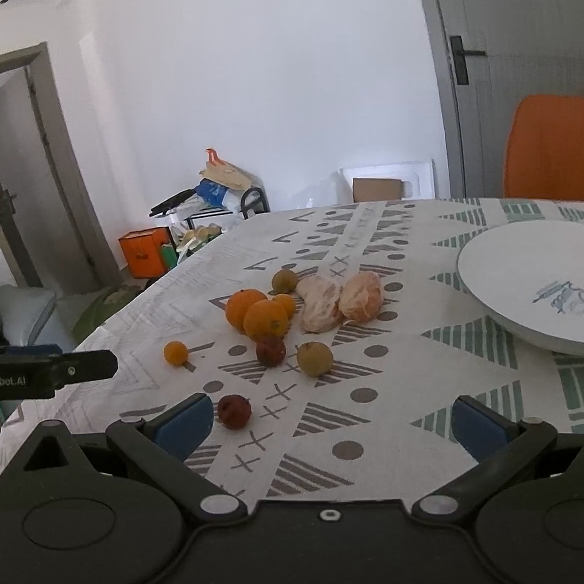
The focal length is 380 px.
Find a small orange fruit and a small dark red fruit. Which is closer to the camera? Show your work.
Small orange fruit: pixel (237, 308), depth ≈ 33.8 cm
Small dark red fruit: pixel (234, 411), depth ≈ 24.2 cm
Comparison: 24.2 < 33.8
Closer: small dark red fruit
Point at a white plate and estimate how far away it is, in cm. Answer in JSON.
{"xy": [570, 287], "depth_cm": 29.2}
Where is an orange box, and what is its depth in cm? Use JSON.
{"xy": [143, 244], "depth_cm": 231.3}
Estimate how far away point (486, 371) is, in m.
0.244
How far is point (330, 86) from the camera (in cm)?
155.6
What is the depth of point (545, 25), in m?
1.037
